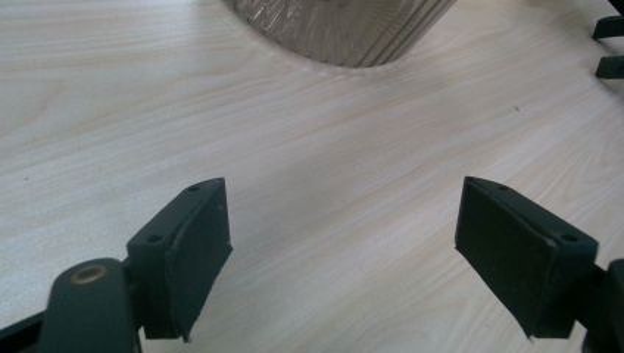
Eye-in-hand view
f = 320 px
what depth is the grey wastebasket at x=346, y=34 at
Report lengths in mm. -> About 181 mm.
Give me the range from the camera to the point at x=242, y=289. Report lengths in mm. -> About 135 mm.
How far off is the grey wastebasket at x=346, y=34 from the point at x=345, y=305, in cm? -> Best guess: 14.4 cm.
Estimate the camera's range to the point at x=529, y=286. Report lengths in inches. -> 2.8 in from the camera.
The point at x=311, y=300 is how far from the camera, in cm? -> The depth is 14.3 cm.
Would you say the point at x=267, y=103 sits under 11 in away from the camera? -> Yes.
